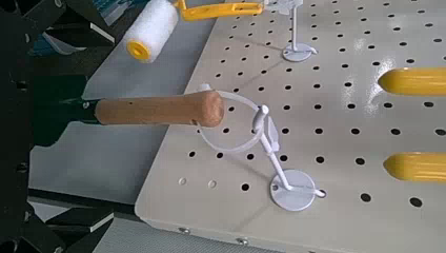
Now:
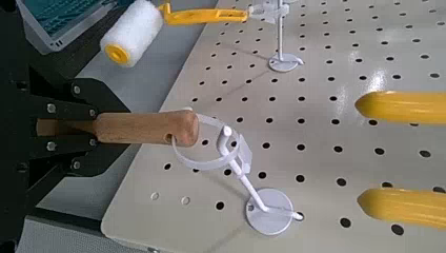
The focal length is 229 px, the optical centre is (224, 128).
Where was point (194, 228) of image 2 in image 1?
[222, 208]
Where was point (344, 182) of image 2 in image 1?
[363, 161]
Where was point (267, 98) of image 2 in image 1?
[283, 87]
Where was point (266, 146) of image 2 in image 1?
[285, 131]
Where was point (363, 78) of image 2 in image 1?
[376, 64]
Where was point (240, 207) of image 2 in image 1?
[264, 187]
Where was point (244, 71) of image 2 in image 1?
[259, 62]
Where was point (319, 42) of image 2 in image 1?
[331, 31]
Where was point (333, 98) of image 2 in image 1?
[348, 84]
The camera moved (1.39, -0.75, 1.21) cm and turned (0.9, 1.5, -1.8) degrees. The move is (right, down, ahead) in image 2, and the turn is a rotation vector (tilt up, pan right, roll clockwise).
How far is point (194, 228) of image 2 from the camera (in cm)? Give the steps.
Same point in image 1: (222, 208)
Lens distortion: small
With the camera's turn undone = (222, 208) rotated by (-0.9, -1.5, 1.8) degrees = (213, 212)
Disparity in x = 213 − 194 = 19 px
Pixels from centre = 213 − 224 = -11 px
Depth = (focal length × move right − pixels from centre × move ahead) ÷ disparity = (229 × 1.39 − (-11) × 1.21) ÷ 19 = (318.31 − (-13.31)) ÷ 19 = 331.62 ÷ 19 = 17.5 cm
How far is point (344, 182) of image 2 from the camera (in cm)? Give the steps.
Same point in image 1: (363, 161)
Lens distortion: small
With the camera's turn undone = (363, 161) rotated by (-0.9, -1.5, 1.8) degrees = (354, 168)
Disparity in y = 168 − 182 = -14 px
Pixels from centre = 168 − 128 = 40 px
Depth = (focal length × move down − pixels from centre × move ahead) ÷ disparity = (229 × (-0.75) − 40 × 1.21) ÷ (-14) = (-171.75 − 48.4) ÷ (-14) = -220.15 ÷ (-14) = 15.7 cm
